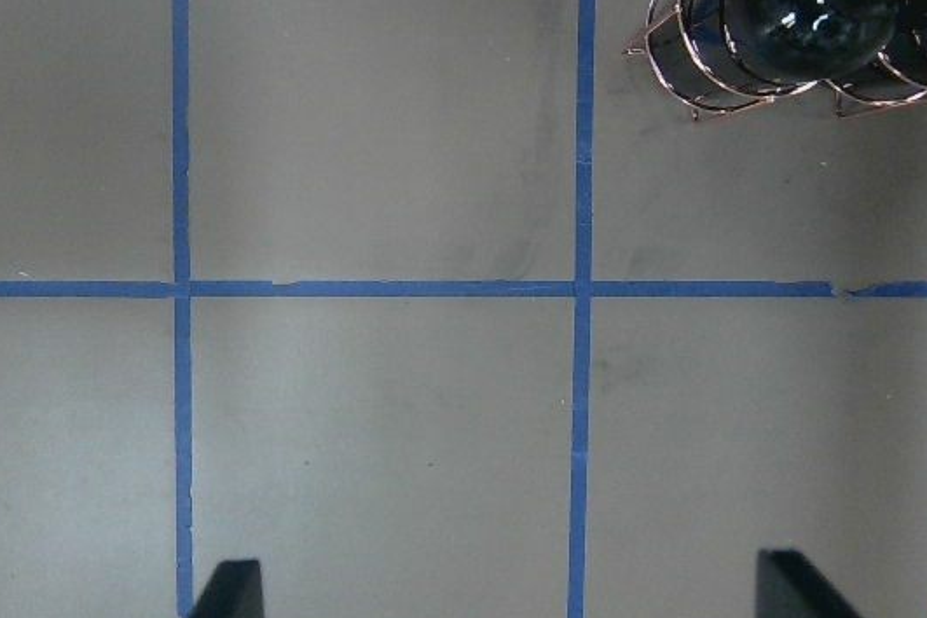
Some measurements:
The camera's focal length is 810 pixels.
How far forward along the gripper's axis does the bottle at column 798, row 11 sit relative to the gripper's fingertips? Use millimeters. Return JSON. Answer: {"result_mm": 168}
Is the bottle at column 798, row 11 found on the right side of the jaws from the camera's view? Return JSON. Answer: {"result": true}
